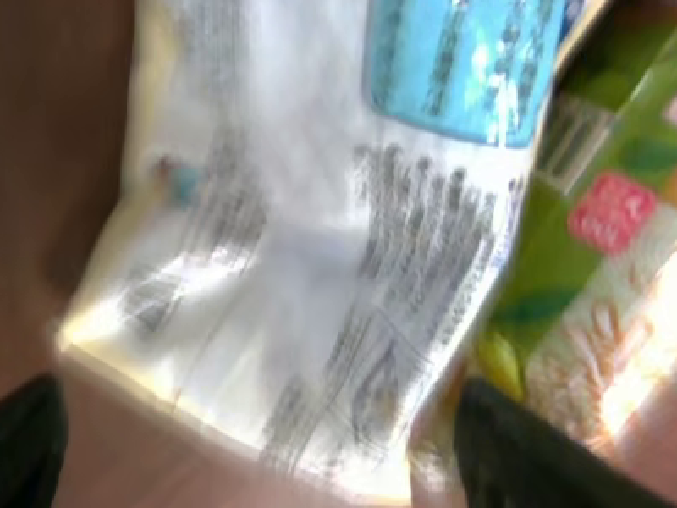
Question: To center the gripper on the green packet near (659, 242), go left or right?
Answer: Right

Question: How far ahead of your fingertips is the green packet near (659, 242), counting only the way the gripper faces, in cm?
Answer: Roughly 2.5 cm

